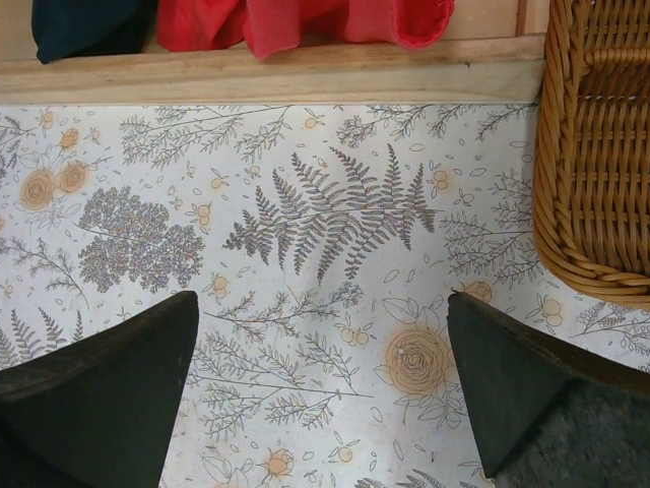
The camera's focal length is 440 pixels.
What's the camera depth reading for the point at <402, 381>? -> 0.283 m
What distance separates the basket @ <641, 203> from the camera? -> 0.256 m
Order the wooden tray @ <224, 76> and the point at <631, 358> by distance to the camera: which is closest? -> the point at <631, 358>
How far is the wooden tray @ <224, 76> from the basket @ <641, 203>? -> 0.279 m
